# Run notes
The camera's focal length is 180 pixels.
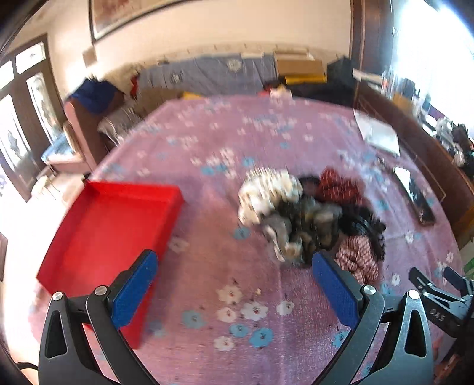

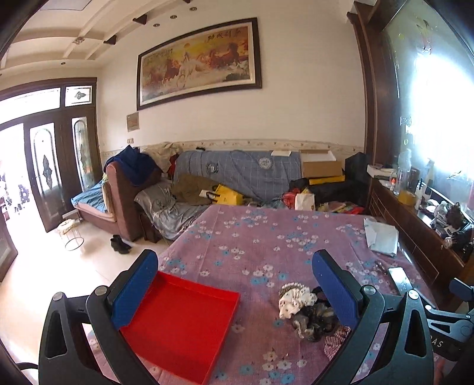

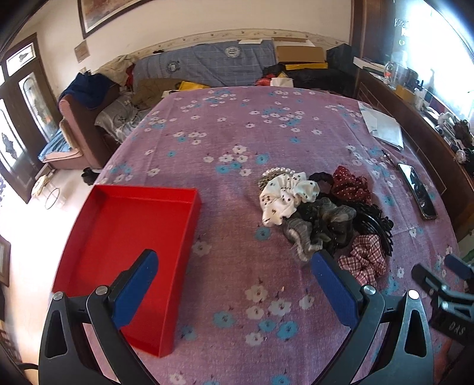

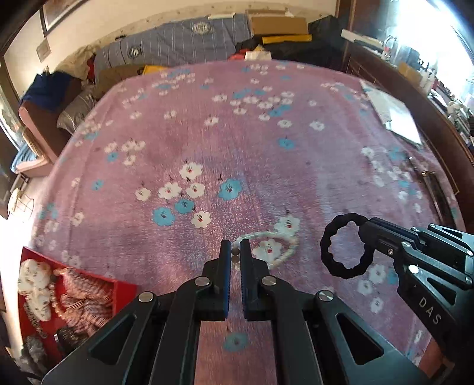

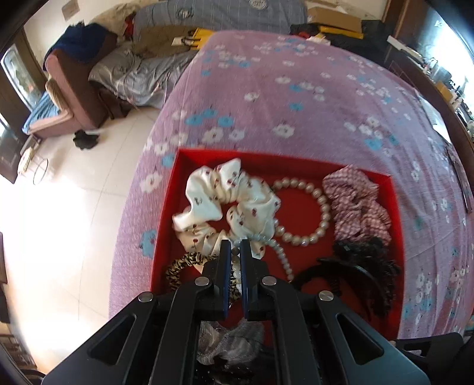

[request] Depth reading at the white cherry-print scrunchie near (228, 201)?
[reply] 14.7 cm
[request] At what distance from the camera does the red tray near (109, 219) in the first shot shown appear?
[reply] 26.1 cm
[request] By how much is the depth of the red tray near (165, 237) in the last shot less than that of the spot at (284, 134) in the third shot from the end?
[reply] 25.9 cm
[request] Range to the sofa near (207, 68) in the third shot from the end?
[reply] 128.5 cm
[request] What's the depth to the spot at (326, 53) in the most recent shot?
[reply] 34.6 cm
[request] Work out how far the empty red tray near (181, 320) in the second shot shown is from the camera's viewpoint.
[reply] 32.9 cm
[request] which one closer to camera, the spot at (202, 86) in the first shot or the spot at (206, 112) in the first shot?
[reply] the spot at (206, 112) in the first shot
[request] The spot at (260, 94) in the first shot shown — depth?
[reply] 119.4 cm
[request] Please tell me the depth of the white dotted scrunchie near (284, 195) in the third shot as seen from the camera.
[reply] 21.7 cm
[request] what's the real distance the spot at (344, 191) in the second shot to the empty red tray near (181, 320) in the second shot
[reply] 143.4 cm
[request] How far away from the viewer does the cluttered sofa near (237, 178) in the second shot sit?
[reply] 185.2 cm
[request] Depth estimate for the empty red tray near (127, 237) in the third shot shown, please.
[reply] 25.6 cm
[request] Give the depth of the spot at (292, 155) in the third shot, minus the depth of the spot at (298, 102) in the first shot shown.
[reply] -21.0 cm
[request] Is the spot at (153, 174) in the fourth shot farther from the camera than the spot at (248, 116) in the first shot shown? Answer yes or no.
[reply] no
